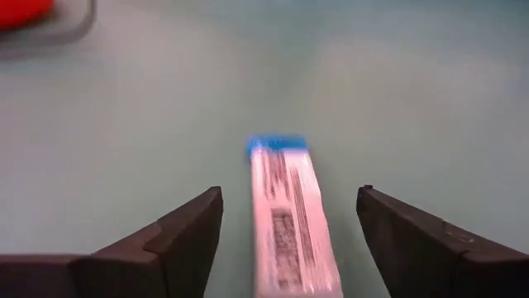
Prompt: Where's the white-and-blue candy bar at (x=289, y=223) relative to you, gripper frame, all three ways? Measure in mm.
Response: left by 0 mm, down by 11 mm and back by 1 mm

